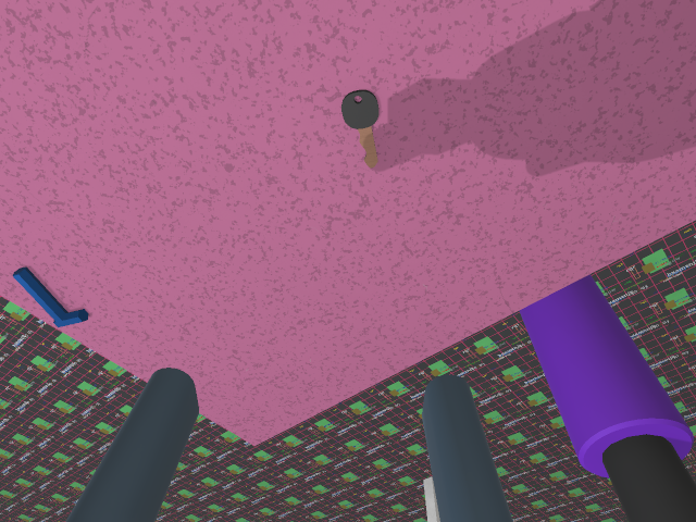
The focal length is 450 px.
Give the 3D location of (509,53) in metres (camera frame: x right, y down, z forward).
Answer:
(0.078, -0.100, 0.217)

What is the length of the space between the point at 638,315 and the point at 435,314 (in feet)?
4.066

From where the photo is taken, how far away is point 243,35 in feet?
0.707

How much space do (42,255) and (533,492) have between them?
6.914 ft

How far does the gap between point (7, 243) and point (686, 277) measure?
56.87 inches

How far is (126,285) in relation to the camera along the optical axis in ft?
1.025

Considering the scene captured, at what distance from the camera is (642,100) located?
22.7cm

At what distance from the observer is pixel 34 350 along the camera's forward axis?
1459 mm

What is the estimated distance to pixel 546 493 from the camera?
1.892 meters

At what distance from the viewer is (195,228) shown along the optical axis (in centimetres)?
28.3

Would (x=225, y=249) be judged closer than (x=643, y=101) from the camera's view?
No

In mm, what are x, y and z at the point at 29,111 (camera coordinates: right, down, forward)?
(-170, -80, 241)

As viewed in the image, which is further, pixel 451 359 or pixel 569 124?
pixel 451 359

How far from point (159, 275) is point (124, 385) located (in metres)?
1.463

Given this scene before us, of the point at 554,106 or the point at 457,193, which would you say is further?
the point at 457,193

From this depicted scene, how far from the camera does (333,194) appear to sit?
10.42 inches

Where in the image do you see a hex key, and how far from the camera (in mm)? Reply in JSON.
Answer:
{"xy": [48, 299], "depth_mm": 314}

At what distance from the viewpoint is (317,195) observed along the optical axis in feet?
0.871
